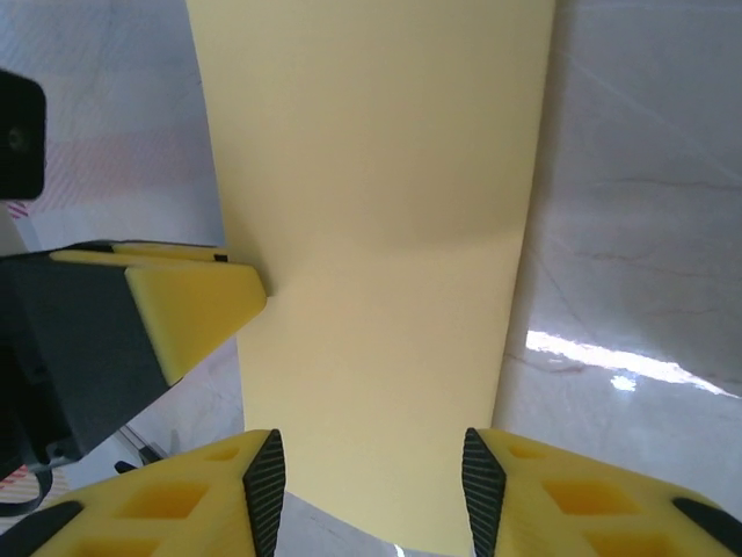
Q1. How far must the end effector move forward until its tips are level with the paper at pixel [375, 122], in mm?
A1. Looks like 70 millimetres.

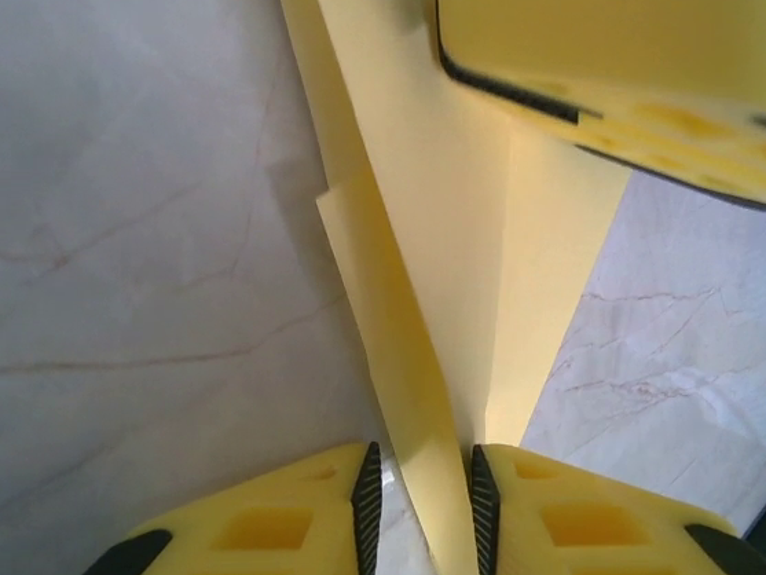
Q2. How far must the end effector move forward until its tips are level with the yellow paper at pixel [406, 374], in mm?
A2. Looks like 8 millimetres.

